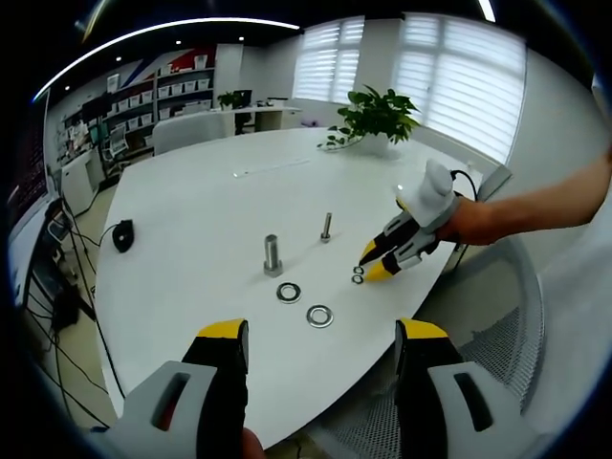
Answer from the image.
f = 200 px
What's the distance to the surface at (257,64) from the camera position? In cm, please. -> 338 cm
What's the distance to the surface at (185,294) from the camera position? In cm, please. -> 26 cm
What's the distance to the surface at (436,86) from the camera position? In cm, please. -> 167 cm
